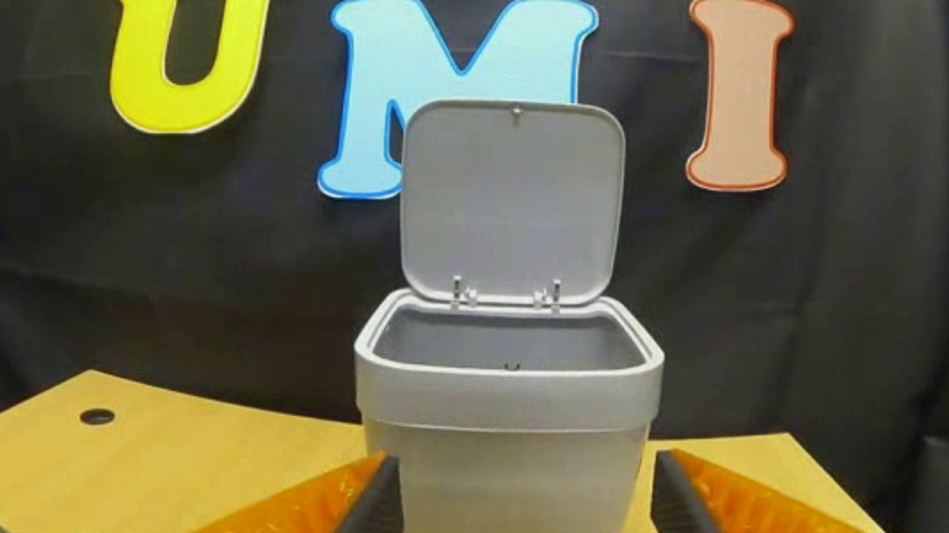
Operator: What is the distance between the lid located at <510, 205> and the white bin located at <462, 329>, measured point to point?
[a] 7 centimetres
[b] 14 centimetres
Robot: b
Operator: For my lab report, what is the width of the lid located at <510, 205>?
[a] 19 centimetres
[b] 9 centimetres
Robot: a
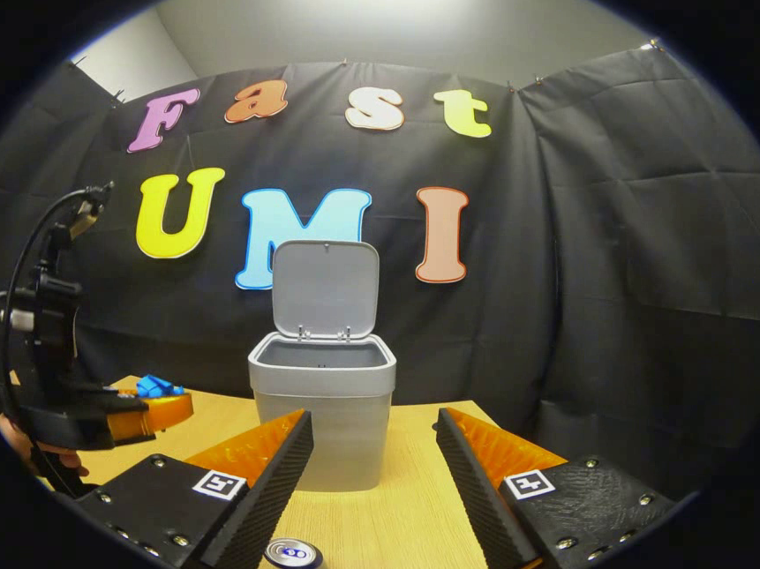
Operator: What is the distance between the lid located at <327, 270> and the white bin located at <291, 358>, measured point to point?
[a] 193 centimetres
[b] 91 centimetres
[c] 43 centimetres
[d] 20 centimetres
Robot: d
